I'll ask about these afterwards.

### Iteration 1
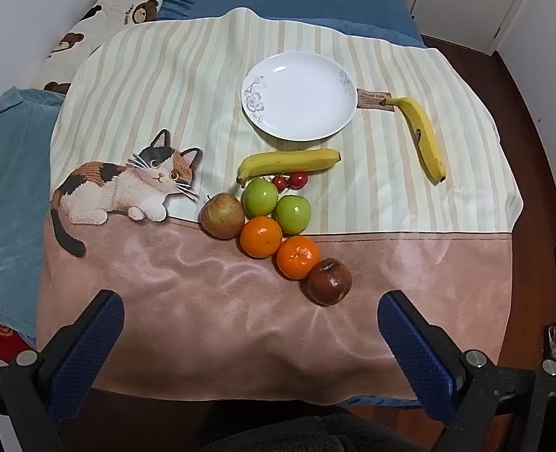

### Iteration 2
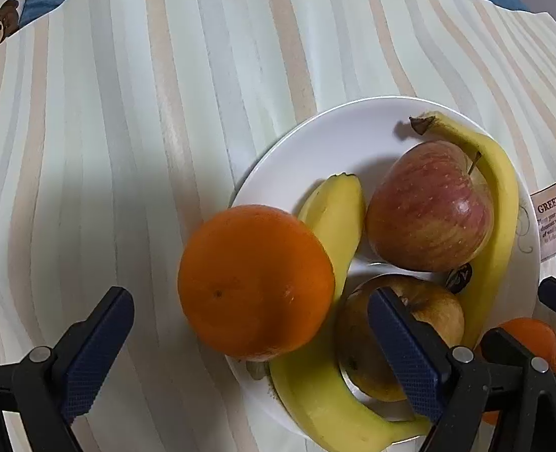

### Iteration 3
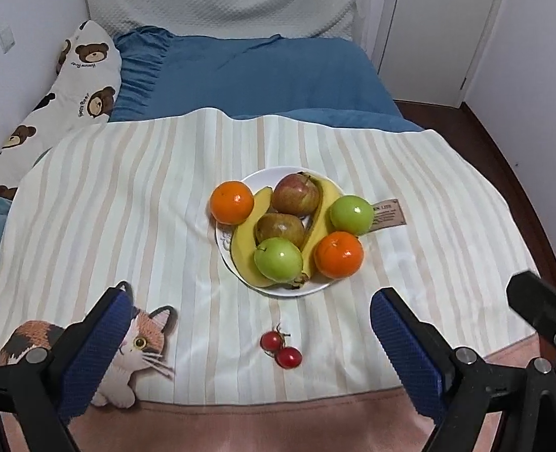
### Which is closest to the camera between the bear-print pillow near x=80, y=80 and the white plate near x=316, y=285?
the white plate

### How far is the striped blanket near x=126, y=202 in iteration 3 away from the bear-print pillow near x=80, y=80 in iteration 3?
99.9 centimeters

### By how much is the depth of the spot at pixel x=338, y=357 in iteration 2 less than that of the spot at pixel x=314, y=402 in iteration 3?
19.5 centimeters

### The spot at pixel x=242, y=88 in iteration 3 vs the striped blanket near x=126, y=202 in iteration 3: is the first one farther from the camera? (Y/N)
Y

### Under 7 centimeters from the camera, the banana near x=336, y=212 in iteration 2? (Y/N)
N

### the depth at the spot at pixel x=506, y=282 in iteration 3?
39.1 centimeters

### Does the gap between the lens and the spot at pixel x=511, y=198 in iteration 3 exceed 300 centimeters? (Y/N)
N

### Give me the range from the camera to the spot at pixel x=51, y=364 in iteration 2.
6.0 centimeters

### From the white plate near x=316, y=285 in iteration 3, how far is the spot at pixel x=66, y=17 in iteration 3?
167.3 centimeters

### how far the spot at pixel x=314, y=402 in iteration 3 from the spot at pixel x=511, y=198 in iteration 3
208.0 centimeters

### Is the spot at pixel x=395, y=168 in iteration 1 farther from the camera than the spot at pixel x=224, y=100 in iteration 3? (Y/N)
N

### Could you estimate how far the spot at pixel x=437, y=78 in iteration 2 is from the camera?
18.3 centimeters

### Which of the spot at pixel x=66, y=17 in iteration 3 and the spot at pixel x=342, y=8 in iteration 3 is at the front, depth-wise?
the spot at pixel x=66, y=17 in iteration 3

